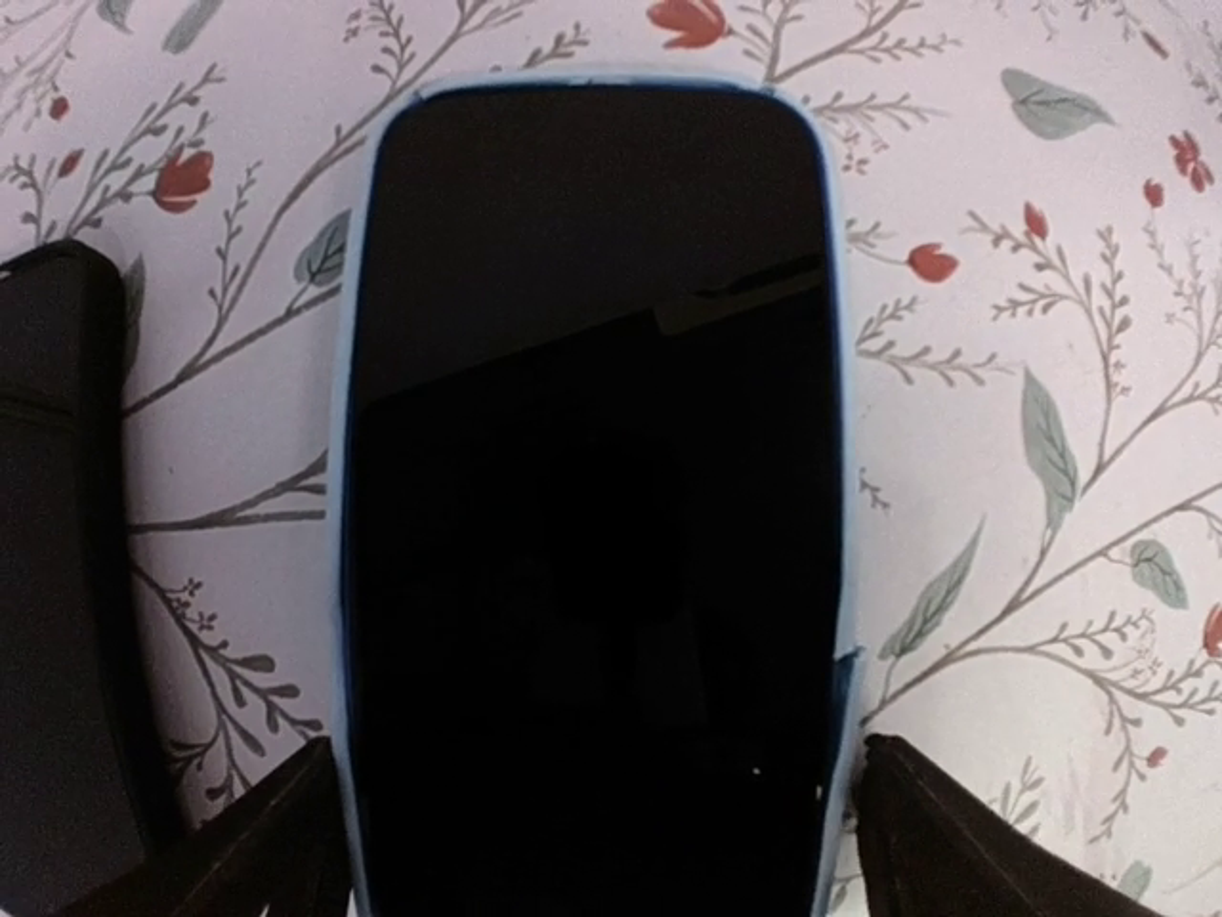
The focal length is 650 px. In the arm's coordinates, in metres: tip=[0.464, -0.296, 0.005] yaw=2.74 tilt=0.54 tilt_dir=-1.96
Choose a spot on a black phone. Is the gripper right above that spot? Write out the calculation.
Black phone: at (86, 793)
Where the gripper would land: (607, 779)
Offset right in the picture ≈ -0.099 m
Offset up in the picture ≈ -0.014 m
Picture right, in the arm's axes = (cos(yaw), sin(yaw)) = (cos(2.74), sin(2.74)) = (-0.920, 0.391)
Picture up, in the arm's axes = (-sin(yaw), cos(yaw)) = (-0.391, -0.920)
Move = offset right × picture right + offset up × picture up = -0.099 × (-0.920, 0.391) + (-0.014) × (-0.391, -0.920) = (0.097, -0.026) m
Target = tip + move = (0.464, -0.296) + (0.097, -0.026) = (0.561, -0.322) m
Length of the move = √(0.097² + (-0.026)²) = 0.100 m
Lined up (within 0.02 m)? 0.100 ≥ 0.02, so no
